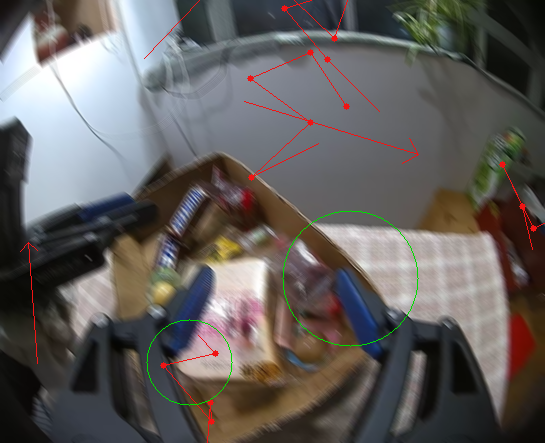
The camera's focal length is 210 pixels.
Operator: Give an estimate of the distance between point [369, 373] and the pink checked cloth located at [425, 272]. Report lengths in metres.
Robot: Around 0.118 metres.
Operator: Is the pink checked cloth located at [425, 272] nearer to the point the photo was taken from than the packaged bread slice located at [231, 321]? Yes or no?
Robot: No.
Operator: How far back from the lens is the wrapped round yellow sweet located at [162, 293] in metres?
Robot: The camera is 0.173 metres from the wrapped round yellow sweet located at [162, 293].
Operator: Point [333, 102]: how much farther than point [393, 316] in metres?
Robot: That's about 0.388 metres.
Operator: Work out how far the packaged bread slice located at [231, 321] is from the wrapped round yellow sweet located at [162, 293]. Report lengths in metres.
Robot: 0.084 metres
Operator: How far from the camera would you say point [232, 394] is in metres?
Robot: Looks like 0.126 metres.
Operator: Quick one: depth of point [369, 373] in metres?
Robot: Looks like 0.126 metres.
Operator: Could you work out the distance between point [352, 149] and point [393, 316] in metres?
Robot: Straight line: 0.554 metres.
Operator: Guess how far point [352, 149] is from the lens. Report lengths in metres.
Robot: Maybe 0.544 metres.
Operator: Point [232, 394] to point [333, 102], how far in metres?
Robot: That's roughly 0.575 metres.
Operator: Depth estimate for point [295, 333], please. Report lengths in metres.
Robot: Close to 0.151 metres.
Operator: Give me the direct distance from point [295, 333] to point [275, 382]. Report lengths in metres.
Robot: I get 0.050 metres.
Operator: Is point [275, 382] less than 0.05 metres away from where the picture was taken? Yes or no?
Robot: No.
